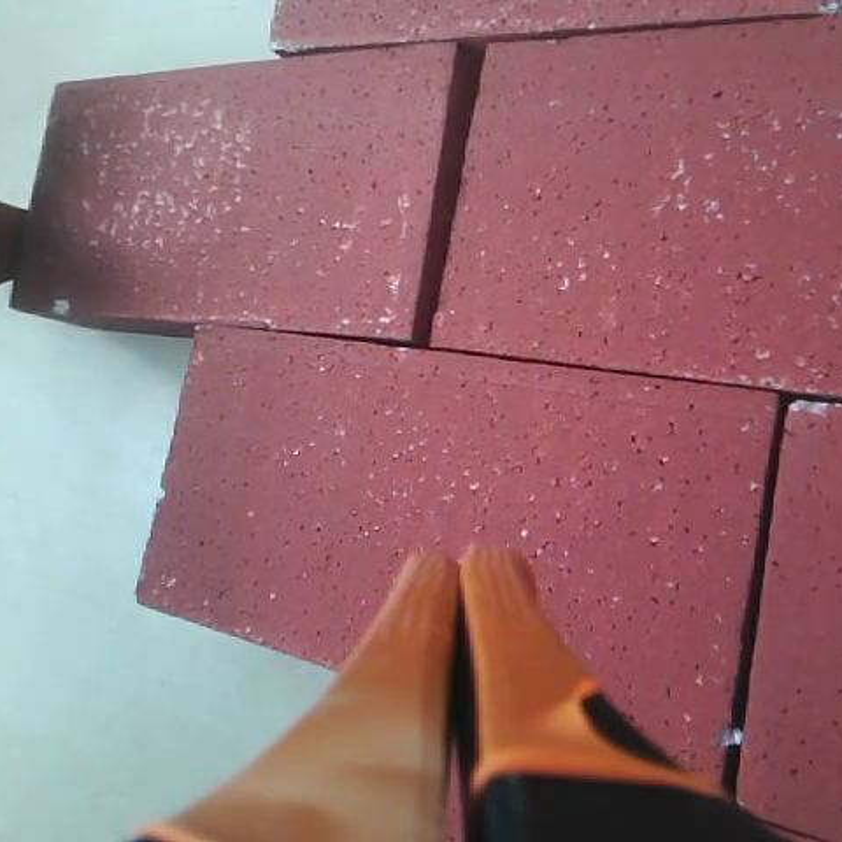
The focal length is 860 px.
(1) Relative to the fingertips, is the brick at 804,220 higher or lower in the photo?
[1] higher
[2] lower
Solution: 1
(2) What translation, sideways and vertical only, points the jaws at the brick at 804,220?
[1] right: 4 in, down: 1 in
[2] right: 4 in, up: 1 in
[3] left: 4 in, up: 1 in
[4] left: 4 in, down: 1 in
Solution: 2
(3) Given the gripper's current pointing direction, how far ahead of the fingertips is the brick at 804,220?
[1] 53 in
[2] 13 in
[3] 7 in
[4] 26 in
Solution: 3
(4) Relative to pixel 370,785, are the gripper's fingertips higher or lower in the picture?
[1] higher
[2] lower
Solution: 1
